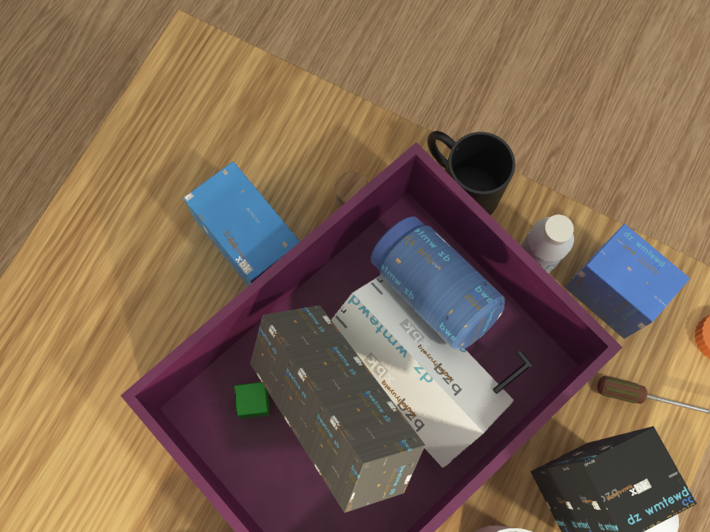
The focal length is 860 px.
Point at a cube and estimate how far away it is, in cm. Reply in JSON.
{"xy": [251, 400], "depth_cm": 92.8}
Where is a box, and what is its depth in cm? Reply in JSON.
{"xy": [335, 407], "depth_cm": 78.0}
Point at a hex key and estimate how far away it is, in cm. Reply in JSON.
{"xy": [515, 374], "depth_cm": 90.0}
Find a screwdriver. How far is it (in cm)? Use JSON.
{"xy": [634, 393], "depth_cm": 94.9}
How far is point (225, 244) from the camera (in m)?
0.930
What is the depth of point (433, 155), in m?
1.013
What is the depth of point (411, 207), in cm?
102.3
